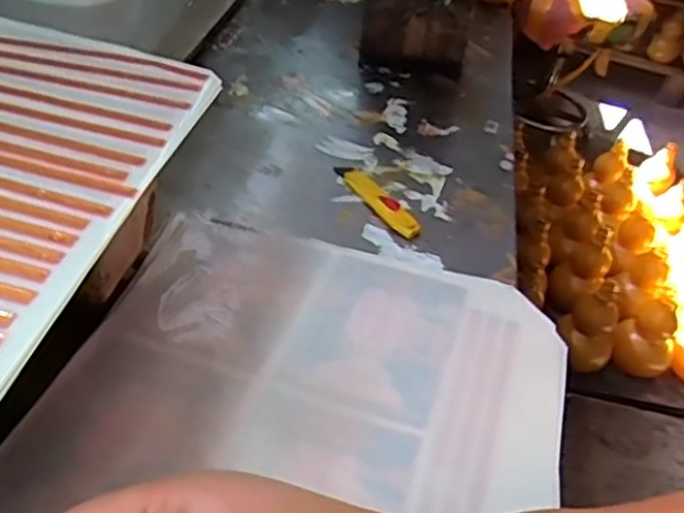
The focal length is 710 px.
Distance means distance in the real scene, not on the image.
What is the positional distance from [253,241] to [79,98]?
176 mm

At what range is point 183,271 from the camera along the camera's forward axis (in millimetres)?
497

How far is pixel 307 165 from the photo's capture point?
62.2cm

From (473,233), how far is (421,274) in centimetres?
7.6

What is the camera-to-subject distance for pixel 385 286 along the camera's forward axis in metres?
0.507

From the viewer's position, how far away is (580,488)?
1.002m

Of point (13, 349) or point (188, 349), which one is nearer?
point (13, 349)

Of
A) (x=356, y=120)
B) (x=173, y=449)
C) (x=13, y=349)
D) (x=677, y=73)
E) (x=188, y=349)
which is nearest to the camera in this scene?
(x=13, y=349)

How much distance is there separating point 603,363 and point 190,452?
887 millimetres

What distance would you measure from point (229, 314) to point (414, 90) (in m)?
0.372

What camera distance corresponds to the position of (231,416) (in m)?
0.406

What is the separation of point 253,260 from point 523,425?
22.1 cm

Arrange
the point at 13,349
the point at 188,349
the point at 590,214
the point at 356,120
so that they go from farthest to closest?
the point at 590,214, the point at 356,120, the point at 188,349, the point at 13,349

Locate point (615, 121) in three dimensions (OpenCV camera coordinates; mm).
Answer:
(810, -399, 2119)

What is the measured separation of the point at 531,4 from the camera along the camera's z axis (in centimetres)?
156.6

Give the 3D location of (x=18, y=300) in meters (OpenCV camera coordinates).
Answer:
(-0.125, 0.017, 0.277)

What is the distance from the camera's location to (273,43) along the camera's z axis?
80.7 centimetres

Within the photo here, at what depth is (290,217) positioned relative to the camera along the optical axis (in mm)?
567

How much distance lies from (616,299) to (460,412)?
0.730 m

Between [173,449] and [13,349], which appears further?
[173,449]

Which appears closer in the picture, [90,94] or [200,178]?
[90,94]

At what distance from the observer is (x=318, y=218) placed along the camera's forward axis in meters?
0.567

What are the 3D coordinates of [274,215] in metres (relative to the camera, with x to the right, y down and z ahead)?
(-0.053, -0.032, 0.567)
